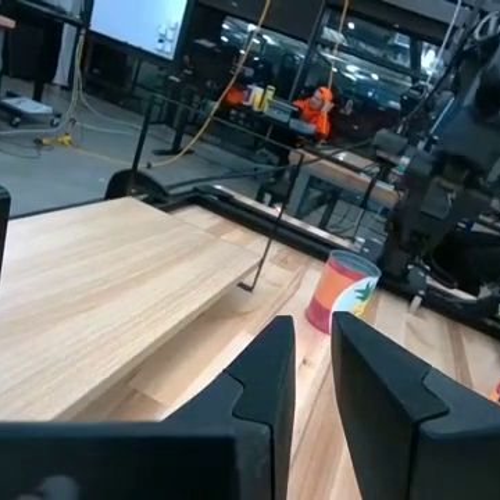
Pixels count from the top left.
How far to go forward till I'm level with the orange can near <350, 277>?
0.370 m forward.
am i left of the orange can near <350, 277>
Yep
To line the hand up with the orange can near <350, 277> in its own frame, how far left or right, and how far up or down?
0.079 m right and 0.141 m down.
